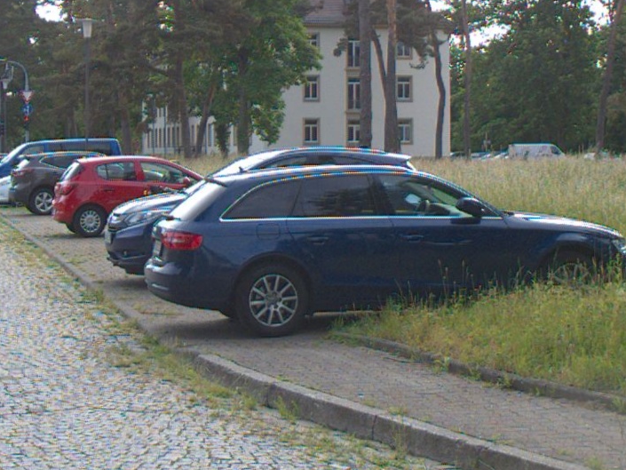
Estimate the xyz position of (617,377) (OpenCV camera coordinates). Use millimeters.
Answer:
(1897, 842, 9165)

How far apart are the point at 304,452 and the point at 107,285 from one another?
33.8ft

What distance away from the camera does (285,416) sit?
30.4ft

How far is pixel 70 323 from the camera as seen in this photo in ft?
46.1

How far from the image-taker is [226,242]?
12.7 m

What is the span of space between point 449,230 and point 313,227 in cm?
124

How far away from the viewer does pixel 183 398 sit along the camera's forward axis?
32.1 feet

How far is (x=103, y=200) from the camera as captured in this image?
27229 millimetres

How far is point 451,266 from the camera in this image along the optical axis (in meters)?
13.1

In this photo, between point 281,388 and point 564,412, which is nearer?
point 564,412

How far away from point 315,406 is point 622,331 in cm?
215

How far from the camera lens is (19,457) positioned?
7.49m

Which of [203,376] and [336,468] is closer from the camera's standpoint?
[336,468]

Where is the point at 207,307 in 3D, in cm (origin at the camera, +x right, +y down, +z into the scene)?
(-94, 62, 1268)

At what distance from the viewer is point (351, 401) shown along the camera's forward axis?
9.10 m

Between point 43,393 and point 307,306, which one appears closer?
point 43,393

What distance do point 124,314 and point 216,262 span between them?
278 centimetres

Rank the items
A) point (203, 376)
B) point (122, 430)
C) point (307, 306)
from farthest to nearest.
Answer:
point (307, 306) → point (203, 376) → point (122, 430)

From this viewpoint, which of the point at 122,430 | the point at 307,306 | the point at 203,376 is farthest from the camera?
the point at 307,306

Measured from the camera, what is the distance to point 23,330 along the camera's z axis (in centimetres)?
1343

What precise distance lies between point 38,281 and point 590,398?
432 inches

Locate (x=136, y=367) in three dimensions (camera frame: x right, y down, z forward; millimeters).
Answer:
(-1392, 994, 11300)

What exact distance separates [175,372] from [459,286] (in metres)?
3.25
